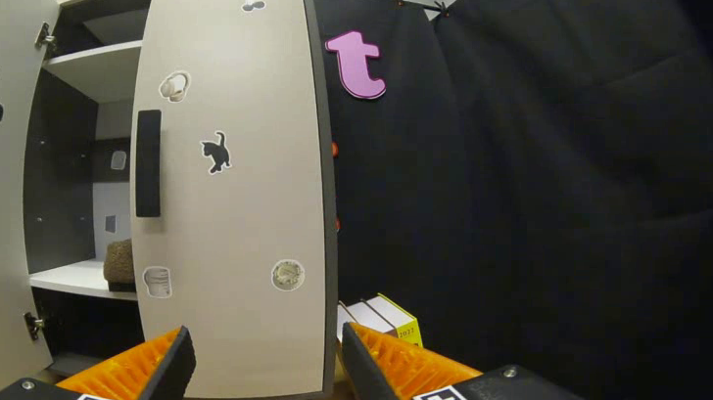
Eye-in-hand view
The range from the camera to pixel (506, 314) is 820 mm.
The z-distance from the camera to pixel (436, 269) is 959 mm.
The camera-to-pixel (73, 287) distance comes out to 323 mm.
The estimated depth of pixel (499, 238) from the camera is 893 mm.
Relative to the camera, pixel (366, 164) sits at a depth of 931 mm.
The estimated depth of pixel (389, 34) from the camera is 1025 mm.
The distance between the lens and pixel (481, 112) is 957 mm.
